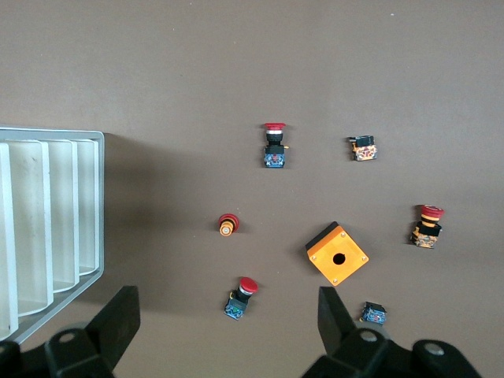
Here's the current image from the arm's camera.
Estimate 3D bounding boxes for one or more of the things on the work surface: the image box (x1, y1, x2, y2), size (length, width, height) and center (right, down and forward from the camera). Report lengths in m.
red orange round component: [219, 213, 239, 236]; [0.036, 0.029, 0.045]; [-0.042, 0.065, 0.562] m

